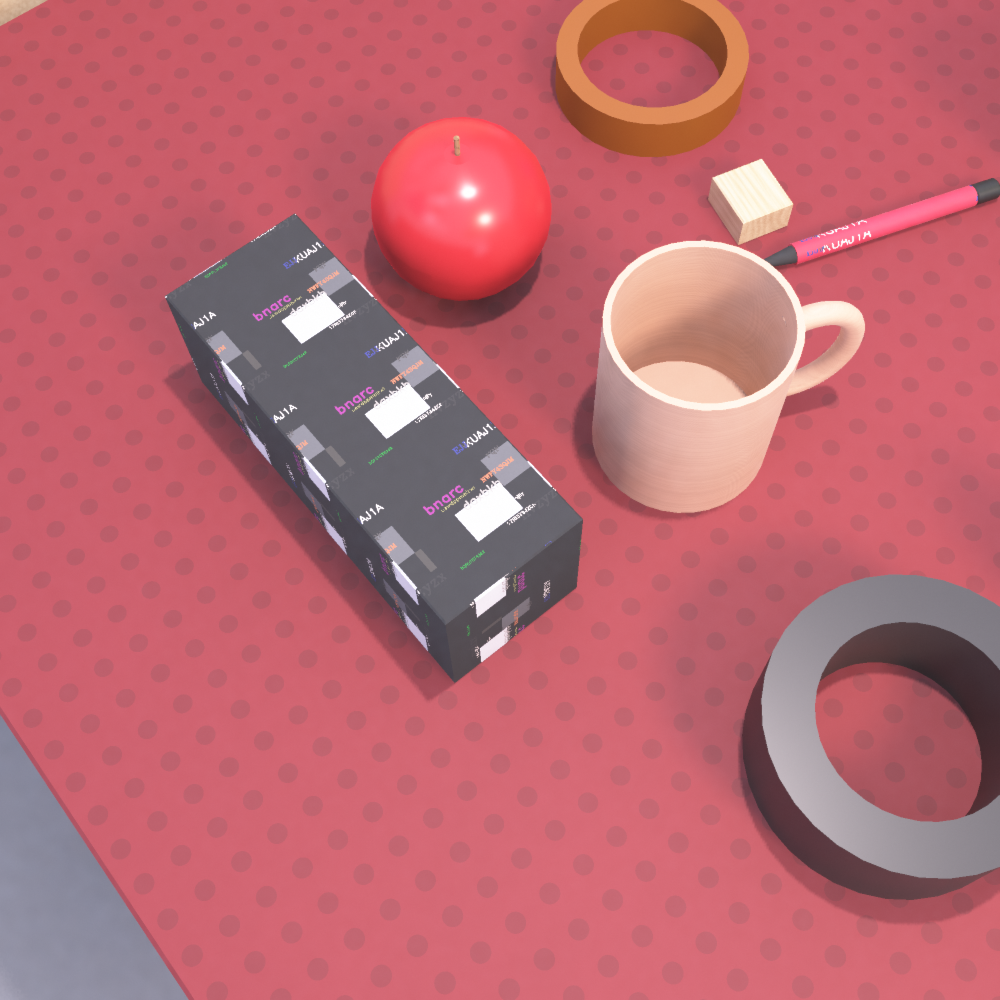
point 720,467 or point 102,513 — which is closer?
point 720,467

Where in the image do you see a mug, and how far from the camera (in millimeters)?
(702,353), 590 millimeters

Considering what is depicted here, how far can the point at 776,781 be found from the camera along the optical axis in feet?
1.56

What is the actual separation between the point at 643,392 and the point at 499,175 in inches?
5.23

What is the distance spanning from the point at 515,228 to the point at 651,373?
9.2 centimetres

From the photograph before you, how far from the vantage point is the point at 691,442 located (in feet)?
1.68

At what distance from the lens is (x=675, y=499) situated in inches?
22.02

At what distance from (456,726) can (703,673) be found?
105 millimetres

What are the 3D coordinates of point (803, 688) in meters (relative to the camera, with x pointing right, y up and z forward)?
(0.114, -0.071, 0.485)

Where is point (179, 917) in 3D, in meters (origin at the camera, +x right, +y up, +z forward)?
(-0.124, -0.161, 0.500)

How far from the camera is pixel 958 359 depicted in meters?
0.60

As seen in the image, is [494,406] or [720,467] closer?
[720,467]

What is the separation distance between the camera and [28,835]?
1.17 m

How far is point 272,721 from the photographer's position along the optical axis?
533 millimetres

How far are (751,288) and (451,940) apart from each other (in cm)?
28.5

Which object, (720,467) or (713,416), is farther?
(720,467)

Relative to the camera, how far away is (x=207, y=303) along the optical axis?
53.8 centimetres

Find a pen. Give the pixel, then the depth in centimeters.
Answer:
(886,223), 62.5 centimeters

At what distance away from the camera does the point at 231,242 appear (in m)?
0.64
